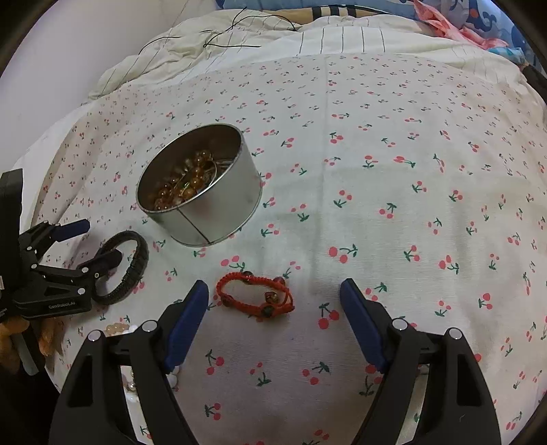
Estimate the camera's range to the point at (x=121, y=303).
about 0.140 meters
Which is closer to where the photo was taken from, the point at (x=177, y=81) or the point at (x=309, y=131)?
the point at (x=309, y=131)
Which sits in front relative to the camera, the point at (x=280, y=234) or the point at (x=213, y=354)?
the point at (x=213, y=354)
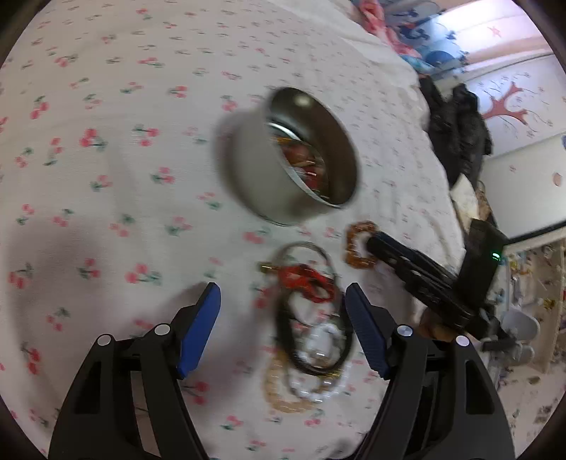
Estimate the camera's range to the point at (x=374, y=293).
about 0.201 meters
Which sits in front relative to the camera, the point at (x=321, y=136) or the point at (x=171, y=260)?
the point at (x=171, y=260)
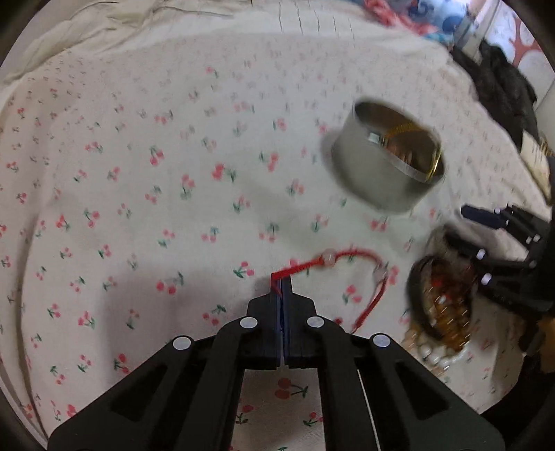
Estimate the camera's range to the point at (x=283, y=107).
about 0.191 meters
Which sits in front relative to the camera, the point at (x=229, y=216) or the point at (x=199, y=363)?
the point at (x=199, y=363)
